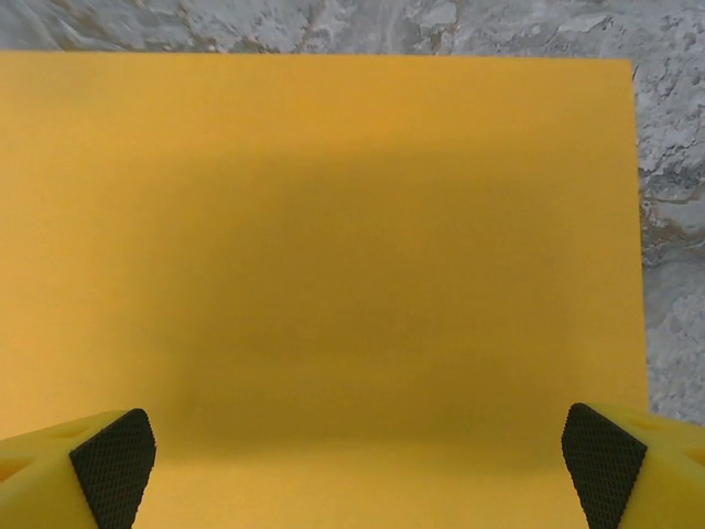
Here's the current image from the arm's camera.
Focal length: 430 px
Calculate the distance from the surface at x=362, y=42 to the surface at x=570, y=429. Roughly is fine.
116 mm

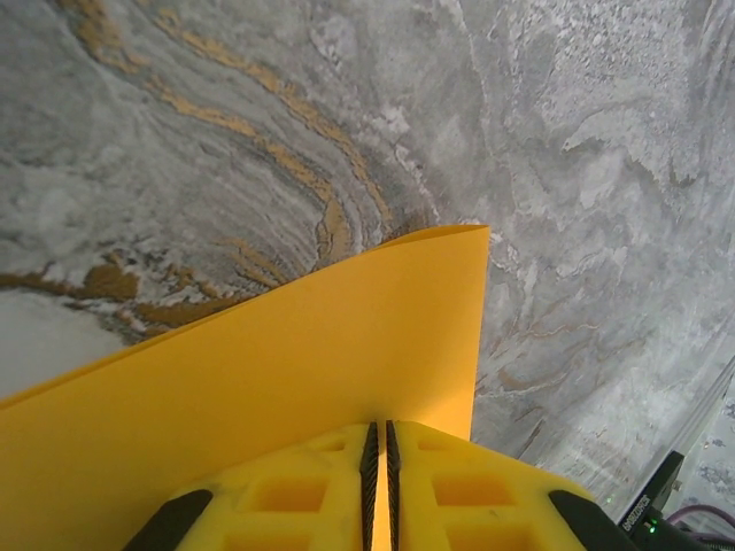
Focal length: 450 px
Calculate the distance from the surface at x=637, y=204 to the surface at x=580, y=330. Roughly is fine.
47 mm

